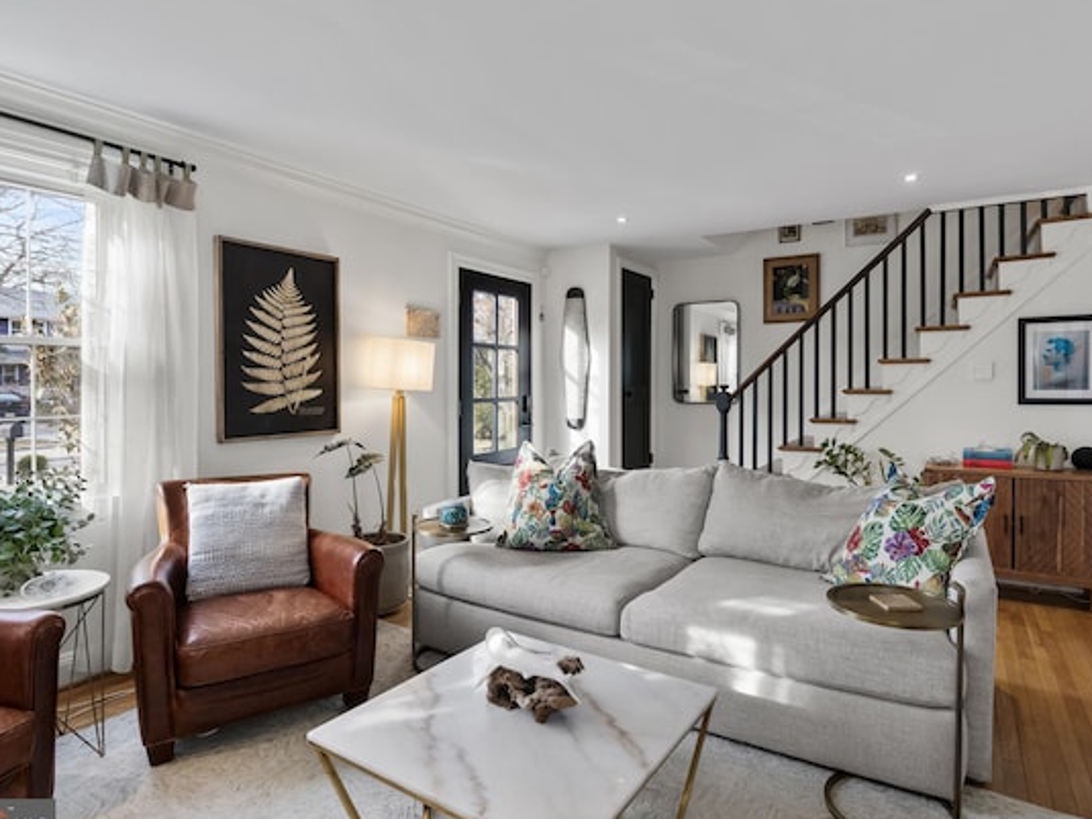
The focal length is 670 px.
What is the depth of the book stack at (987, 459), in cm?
404.7
